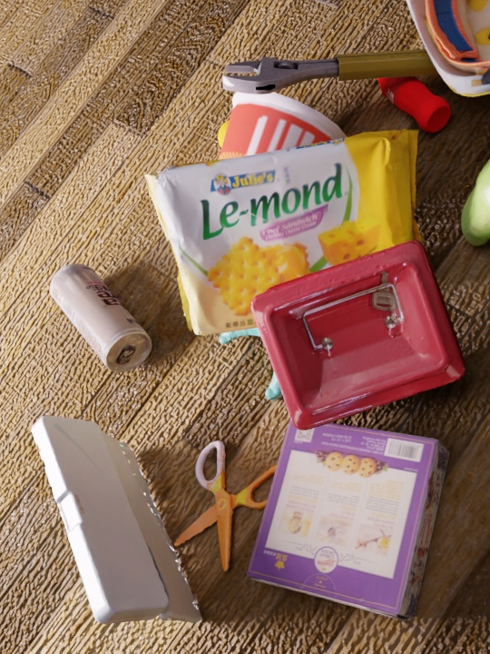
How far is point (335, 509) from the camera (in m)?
0.696
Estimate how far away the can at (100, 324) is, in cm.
89.4
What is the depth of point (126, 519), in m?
0.718
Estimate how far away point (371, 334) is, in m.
0.671
